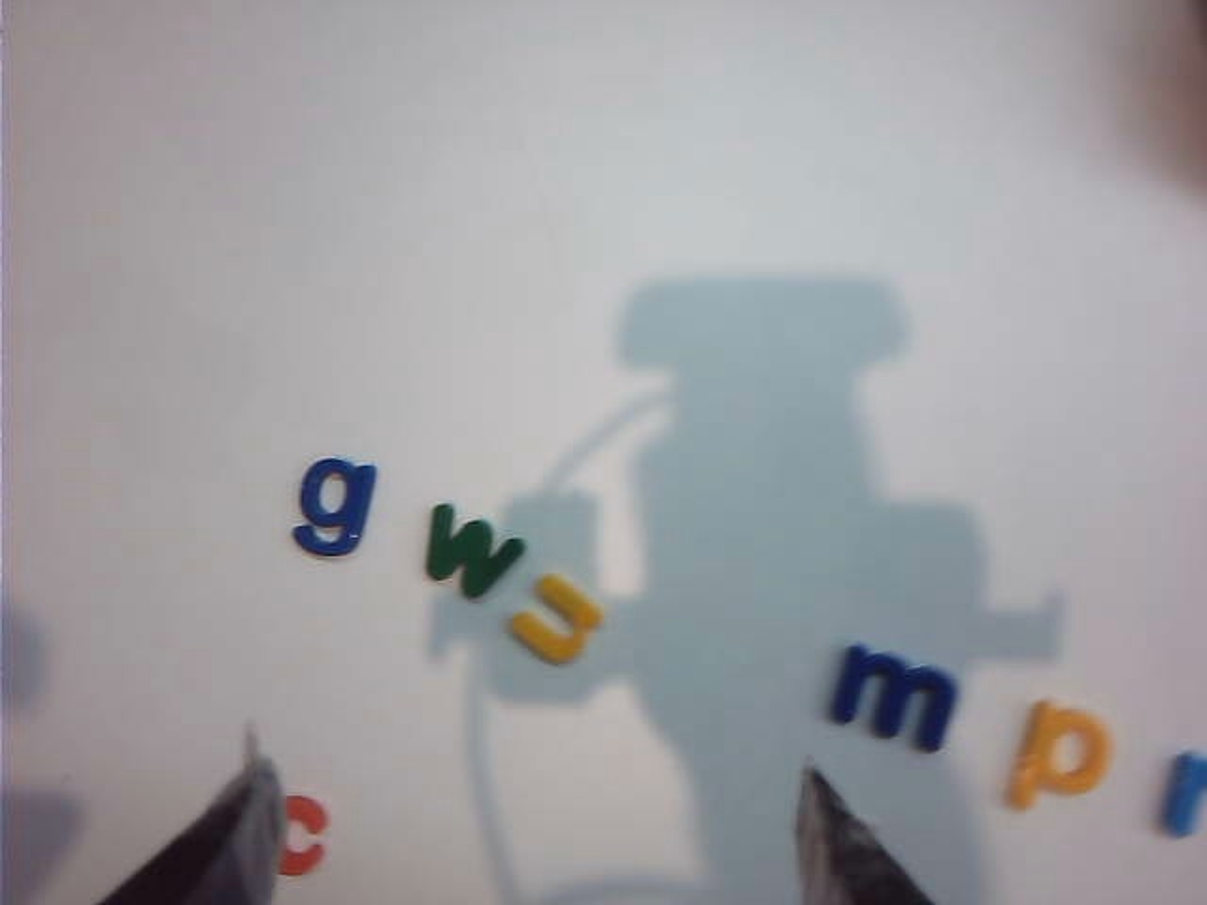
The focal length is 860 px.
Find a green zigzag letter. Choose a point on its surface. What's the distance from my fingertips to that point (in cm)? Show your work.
Where the fingertips would meet: pixel (534, 783), depth ~ 9.6 cm
Green zigzag letter: pixel (462, 551), depth ~ 27.8 cm
Forward = object depth - fingertip depth = 27.8 - 9.6 = 18.2 cm
Right of the fingertips ~ -4.0 cm
Down from the fingertips ~ -0.4 cm
Straight-line distance = sqrt(forward**2 + right**2 + down**2) = sqrt(18.2**2 + (-4.0)**2 + (-0.4)**2) = 18.6 cm
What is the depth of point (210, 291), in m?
0.297
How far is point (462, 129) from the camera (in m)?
0.289
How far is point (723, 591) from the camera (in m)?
0.272
